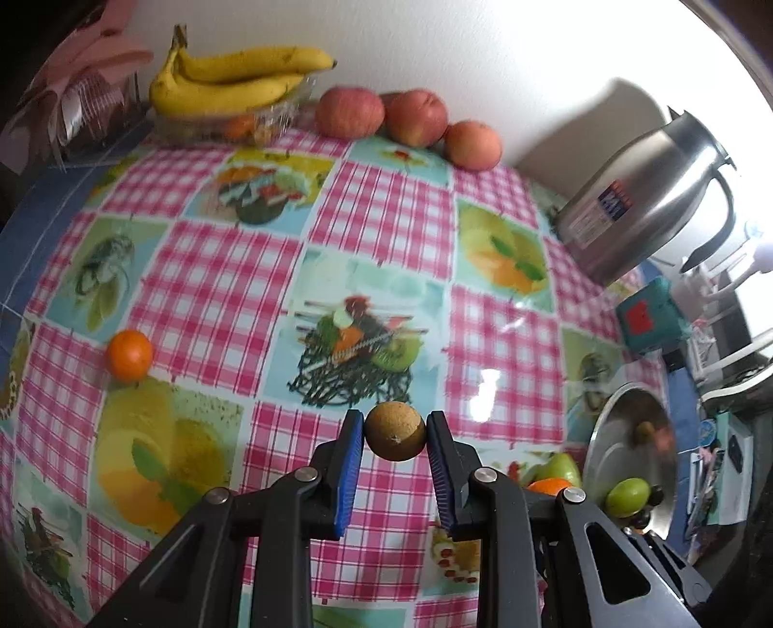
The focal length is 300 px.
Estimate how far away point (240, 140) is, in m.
0.235
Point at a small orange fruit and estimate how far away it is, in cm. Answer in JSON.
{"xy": [551, 485], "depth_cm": 15.3}
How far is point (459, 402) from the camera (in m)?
0.206
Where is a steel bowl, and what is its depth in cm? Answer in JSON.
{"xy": [616, 459], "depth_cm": 23.0}
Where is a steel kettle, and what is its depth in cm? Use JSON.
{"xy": [616, 230], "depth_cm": 25.3}
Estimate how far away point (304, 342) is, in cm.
19.1
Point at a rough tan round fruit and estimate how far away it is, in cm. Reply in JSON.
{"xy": [395, 433], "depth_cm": 10.9}
